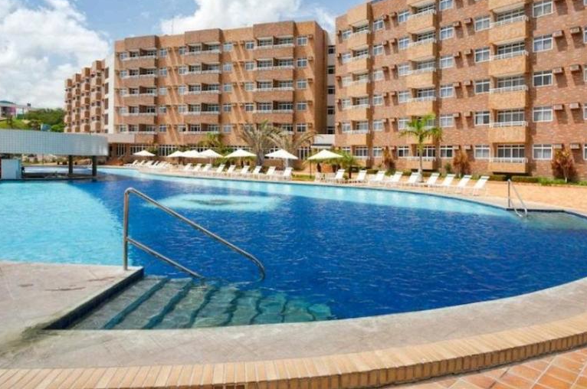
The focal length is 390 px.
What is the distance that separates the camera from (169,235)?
11.2 m

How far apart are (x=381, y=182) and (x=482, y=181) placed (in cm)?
768

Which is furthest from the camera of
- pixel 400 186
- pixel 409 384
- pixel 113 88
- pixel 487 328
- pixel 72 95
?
pixel 72 95

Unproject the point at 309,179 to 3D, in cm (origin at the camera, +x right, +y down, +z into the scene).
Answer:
(134, -123, 3110)

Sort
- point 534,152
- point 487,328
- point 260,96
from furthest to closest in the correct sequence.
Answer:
point 260,96, point 534,152, point 487,328

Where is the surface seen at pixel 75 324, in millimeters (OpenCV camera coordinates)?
(-2453, 1454, 4695)

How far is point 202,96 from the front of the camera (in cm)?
5590

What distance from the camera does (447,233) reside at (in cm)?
1122

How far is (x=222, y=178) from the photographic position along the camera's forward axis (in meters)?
32.8

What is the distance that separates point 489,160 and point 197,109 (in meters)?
40.6

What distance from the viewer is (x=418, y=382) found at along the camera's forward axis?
10.7 ft

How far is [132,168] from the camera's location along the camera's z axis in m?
48.8

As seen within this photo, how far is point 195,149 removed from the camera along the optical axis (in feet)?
186

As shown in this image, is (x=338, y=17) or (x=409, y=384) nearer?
(x=409, y=384)

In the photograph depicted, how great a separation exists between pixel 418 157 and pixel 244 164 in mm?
19267

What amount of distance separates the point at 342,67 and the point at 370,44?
174 inches

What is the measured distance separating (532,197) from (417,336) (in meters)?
18.7

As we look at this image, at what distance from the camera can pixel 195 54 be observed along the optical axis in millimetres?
56119

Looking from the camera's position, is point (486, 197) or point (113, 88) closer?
point (486, 197)

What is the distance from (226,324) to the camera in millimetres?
5199

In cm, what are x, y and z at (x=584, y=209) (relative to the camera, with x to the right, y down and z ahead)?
(1085, 55, 1424)

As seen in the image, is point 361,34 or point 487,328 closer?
point 487,328

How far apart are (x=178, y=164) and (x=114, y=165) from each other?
1107 centimetres
